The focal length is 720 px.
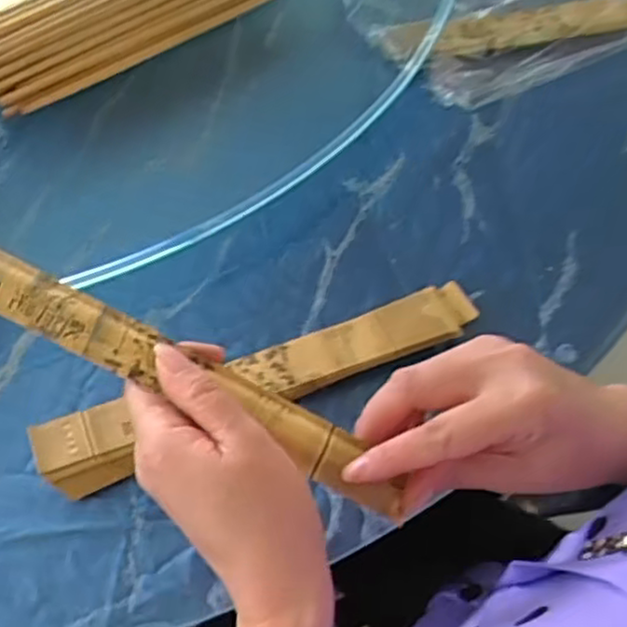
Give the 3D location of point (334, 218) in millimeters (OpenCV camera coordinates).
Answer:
(14, -68, 531)

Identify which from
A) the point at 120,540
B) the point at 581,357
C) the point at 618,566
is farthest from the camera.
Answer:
the point at 581,357

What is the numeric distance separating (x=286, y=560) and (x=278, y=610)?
0.021 metres

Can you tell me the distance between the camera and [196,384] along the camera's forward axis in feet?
0.997

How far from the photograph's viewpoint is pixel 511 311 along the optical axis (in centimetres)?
49.3

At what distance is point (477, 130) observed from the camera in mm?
584

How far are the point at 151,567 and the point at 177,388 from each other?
5.23 inches

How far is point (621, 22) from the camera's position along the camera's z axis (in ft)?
2.141

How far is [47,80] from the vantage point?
0.521m

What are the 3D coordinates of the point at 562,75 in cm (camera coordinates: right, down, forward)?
(19.8, -19.0, 61.5)

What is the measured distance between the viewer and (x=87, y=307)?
325mm

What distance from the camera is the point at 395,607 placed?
2.072ft

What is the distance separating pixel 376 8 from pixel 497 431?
458 millimetres

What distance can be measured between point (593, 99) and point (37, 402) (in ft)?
1.608

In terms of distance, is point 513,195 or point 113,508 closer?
point 113,508

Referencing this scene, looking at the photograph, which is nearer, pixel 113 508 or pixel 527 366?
pixel 527 366

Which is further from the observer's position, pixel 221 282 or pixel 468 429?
pixel 221 282

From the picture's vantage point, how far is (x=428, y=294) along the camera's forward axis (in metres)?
0.480

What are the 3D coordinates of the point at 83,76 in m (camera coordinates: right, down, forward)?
(-0.172, -0.176, 0.533)

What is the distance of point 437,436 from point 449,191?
0.934 feet

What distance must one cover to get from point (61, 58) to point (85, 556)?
0.358 metres

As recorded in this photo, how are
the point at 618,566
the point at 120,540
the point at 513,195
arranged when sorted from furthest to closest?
1. the point at 513,195
2. the point at 120,540
3. the point at 618,566

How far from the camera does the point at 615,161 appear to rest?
1.900 ft
